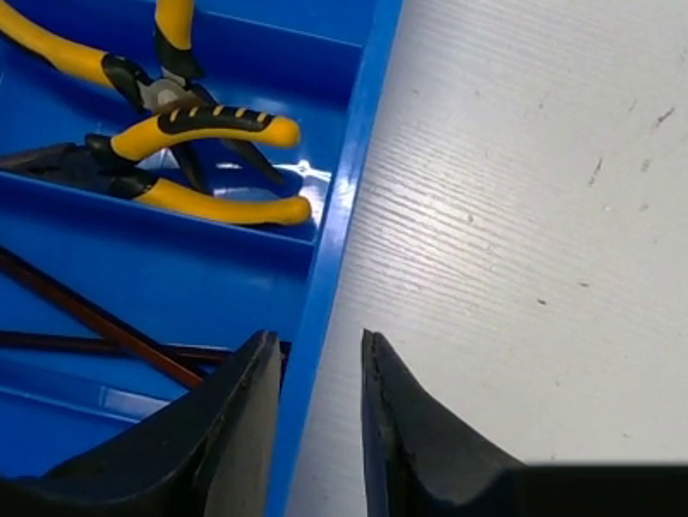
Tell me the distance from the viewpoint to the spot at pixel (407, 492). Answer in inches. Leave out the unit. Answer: 2.7
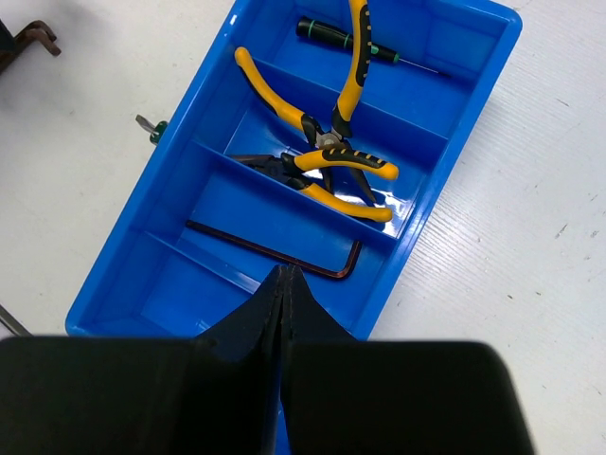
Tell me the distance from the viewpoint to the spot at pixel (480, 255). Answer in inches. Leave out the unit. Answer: 12.2
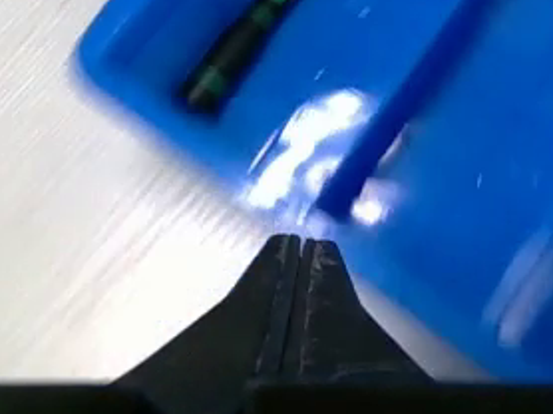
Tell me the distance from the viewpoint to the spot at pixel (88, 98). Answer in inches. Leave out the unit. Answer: 13.4
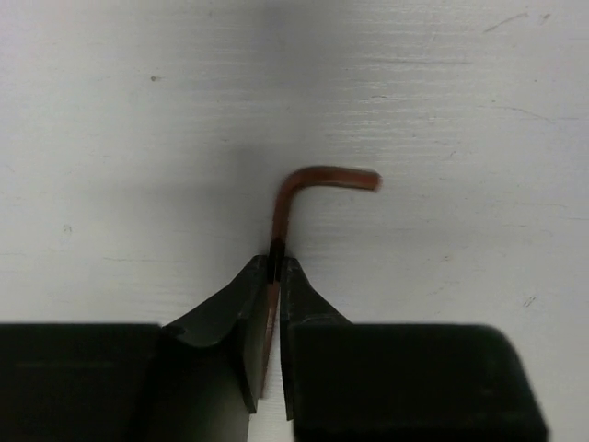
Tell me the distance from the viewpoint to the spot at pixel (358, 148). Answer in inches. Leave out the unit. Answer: 4.7
